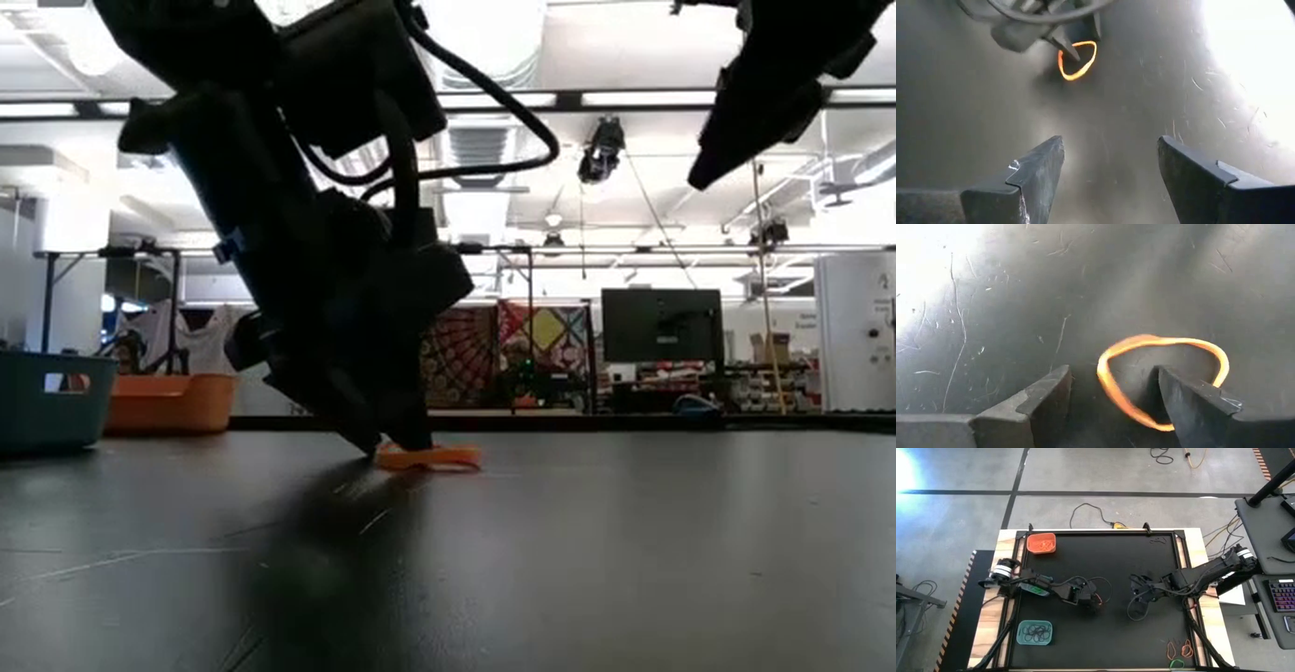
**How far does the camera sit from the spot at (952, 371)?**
108 mm.

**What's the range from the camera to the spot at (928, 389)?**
106 mm.

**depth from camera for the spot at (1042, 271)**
121 mm.

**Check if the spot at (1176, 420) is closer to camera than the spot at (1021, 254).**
Yes.

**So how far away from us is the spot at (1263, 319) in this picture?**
117 mm.

